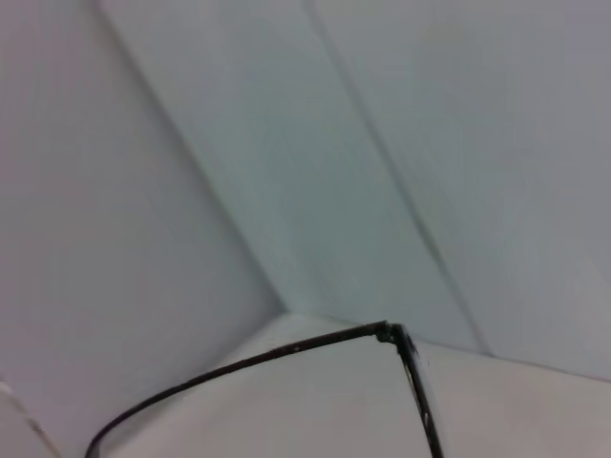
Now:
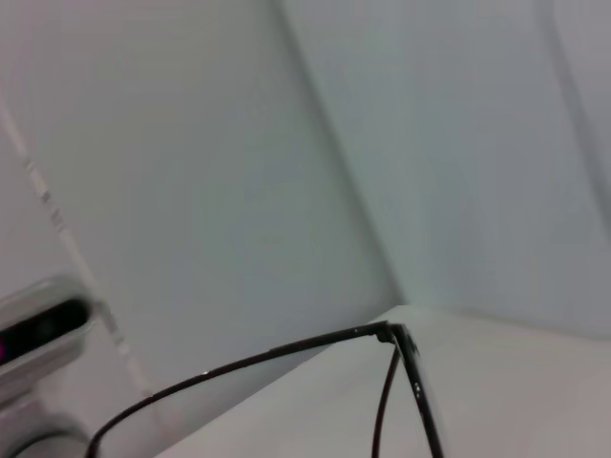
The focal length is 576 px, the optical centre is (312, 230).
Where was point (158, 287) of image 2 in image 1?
[32, 323]
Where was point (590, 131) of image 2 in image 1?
[410, 168]
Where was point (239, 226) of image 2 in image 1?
[111, 250]
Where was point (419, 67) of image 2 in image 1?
[267, 98]
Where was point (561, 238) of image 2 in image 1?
[401, 251]
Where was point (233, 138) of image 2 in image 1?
[94, 164]
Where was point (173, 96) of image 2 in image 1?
[24, 128]
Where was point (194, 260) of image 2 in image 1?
[67, 291]
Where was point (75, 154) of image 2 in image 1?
out of view
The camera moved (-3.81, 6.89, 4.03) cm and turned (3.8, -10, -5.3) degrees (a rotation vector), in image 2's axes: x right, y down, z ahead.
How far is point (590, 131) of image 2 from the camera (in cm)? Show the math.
Match in image 1: (410, 168)
Lens distortion: small
Without the rotation = (410, 168) rotated by (-3.8, 10, 5.3) degrees = (521, 219)
Shift in y = 219 - 131 = 88 px
Pixels from centre = 219 - 230 = -11 px
Depth = (focal length × move down - pixels from centre × move ahead) / shift = (576 × 6.89 - (-11) × 4.03) / 88 = (3968.64 - (-44.33)) / 88 = 4012.97 / 88 = 45.6 cm
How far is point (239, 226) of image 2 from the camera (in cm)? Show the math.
Match in image 1: (111, 250)
Lens distortion: small
Without the rotation = (111, 250) rotated by (-3.8, 10, 5.3) degrees = (215, 273)
Shift in y = 273 - 226 = 47 px
Pixels from centre = 273 - 230 = 43 px
Depth = (focal length × move down - pixels from centre × move ahead) / shift = (576 × 6.89 - 43 × 4.03) / 47 = (3968.64 - 173.29) / 47 = 3795.35 / 47 = 80.8 cm
